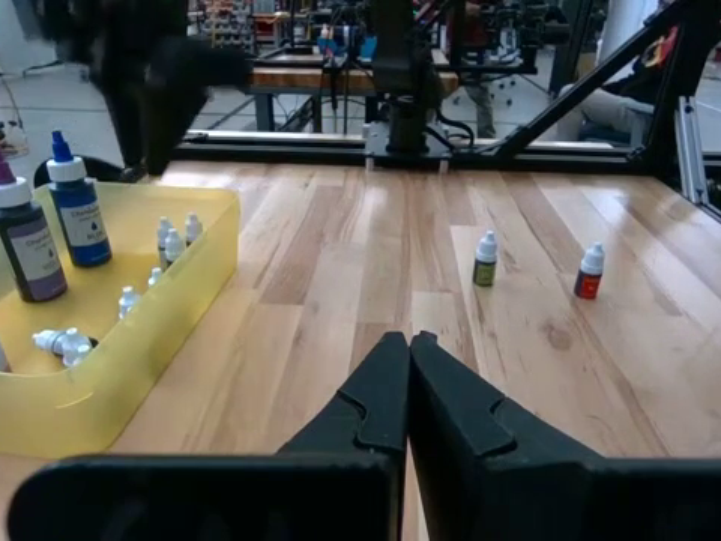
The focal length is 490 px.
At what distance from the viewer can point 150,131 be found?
0.36m

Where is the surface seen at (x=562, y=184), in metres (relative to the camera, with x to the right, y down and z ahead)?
(0.288, -0.123, 0.687)

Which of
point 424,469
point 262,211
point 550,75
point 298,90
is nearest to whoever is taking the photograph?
point 424,469

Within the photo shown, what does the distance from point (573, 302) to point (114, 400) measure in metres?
0.35

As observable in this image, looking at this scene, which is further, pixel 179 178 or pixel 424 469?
pixel 179 178

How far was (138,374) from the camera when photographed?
29.8 centimetres

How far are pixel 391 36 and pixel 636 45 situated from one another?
35.1cm

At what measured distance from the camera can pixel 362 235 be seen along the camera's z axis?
1.728 feet

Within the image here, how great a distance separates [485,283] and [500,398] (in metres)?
0.37

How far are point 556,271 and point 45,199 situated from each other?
1.569ft

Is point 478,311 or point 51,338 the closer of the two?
point 51,338

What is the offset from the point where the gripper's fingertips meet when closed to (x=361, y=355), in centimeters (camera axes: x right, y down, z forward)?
(-1.1, 3.9, 23.3)

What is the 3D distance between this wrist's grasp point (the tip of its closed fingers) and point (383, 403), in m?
0.04

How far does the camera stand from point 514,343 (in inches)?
13.99

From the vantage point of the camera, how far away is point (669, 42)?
26.91 inches

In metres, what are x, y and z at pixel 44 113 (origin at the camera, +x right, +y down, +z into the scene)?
(-2.525, -1.253, 3.906)

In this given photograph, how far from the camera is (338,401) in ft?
0.23

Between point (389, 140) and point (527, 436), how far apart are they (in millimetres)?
711

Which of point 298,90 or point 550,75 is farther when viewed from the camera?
point 550,75

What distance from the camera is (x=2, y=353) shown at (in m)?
0.30

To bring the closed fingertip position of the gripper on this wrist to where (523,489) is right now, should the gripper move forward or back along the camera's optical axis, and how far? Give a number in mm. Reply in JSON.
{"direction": "back", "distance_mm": 62}

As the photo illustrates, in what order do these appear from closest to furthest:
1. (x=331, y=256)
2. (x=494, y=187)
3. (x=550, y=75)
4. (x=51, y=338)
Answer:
1. (x=51, y=338)
2. (x=331, y=256)
3. (x=494, y=187)
4. (x=550, y=75)

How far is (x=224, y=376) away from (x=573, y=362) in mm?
239

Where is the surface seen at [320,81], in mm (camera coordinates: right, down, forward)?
(-131, -620, 1607)

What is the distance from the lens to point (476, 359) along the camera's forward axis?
1.109 ft

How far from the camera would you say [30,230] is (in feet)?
1.24

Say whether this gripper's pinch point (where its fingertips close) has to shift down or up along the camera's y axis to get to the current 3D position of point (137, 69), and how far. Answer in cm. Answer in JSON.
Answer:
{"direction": "up", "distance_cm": 15.9}
